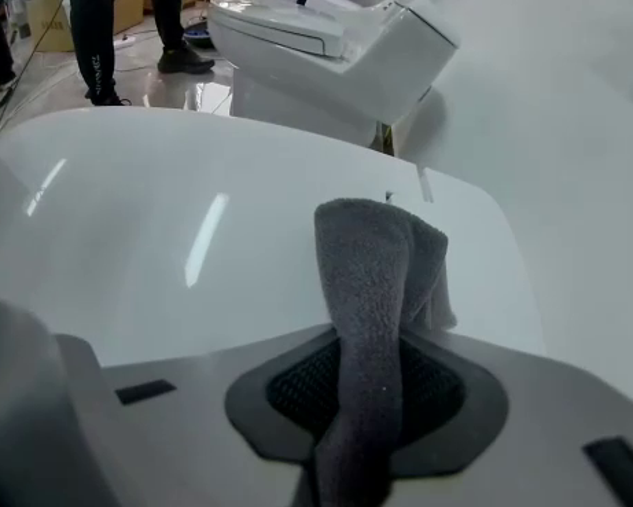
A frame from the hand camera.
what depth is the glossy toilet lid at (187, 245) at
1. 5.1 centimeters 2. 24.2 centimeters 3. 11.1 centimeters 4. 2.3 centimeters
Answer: 3.
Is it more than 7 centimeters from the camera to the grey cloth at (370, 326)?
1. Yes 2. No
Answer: 1.
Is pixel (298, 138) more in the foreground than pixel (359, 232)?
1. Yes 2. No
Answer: 2.
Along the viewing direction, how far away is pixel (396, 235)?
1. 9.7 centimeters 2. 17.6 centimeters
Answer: 1.
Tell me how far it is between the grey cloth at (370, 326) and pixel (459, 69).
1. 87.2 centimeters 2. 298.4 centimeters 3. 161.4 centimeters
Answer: 1.
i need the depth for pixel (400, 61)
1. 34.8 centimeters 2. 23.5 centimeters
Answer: 1.
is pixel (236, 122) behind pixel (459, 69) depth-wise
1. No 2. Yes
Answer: 1.
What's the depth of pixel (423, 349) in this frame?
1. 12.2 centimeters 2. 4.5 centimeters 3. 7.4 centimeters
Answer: 3.
